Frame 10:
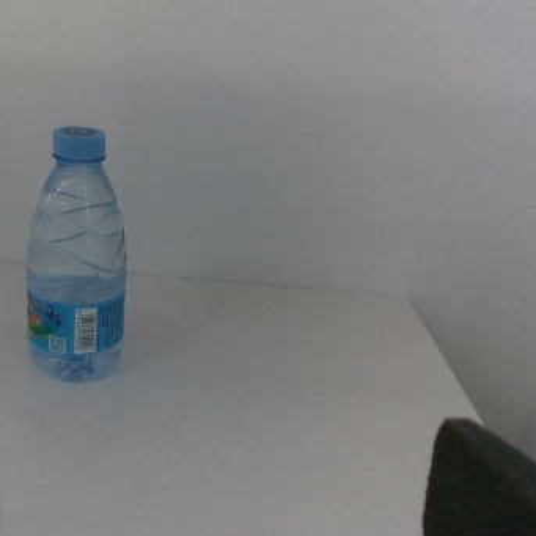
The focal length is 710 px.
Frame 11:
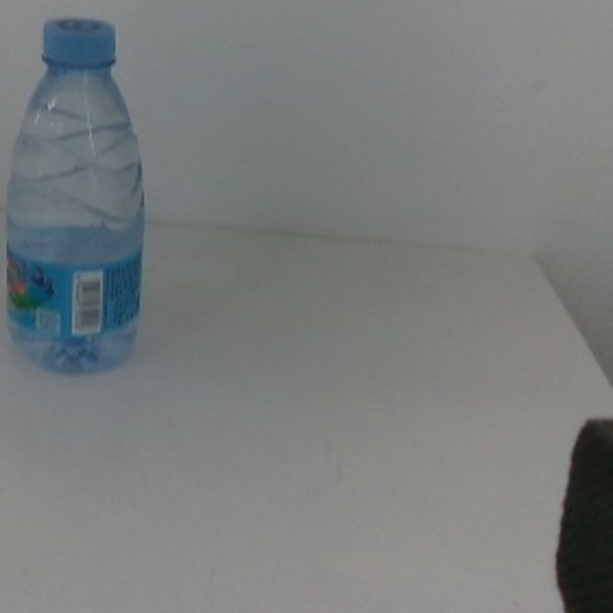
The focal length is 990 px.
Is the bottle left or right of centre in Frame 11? left
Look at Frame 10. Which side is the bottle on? left
